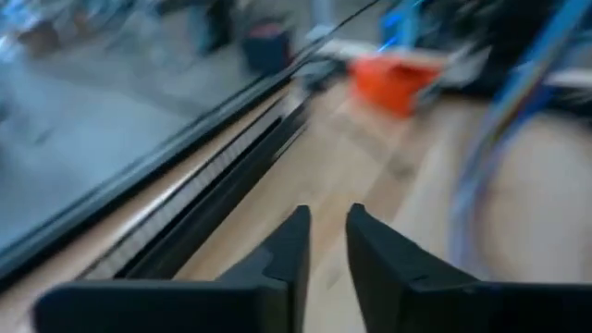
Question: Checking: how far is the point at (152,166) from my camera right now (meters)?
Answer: around 0.443 m

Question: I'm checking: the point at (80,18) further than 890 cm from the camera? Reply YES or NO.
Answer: NO

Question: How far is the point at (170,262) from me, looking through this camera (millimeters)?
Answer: around 314 mm

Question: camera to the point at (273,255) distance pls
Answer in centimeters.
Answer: around 6.9 cm

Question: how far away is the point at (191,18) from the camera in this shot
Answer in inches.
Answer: around 140.2 in

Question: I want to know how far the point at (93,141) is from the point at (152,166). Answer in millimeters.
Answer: around 2404 mm

